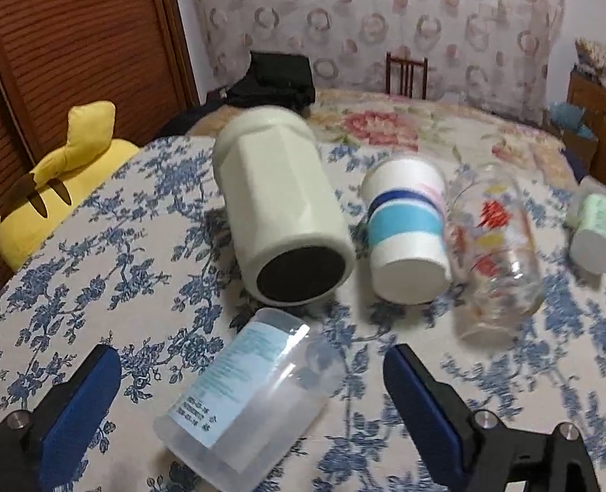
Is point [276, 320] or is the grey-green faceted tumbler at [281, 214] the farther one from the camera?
grey-green faceted tumbler at [281, 214]

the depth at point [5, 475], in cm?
3.4

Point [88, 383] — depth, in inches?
2.9

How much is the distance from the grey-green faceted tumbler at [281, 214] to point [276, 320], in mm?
63

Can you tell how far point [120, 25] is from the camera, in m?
0.854

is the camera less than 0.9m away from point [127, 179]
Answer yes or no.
Yes

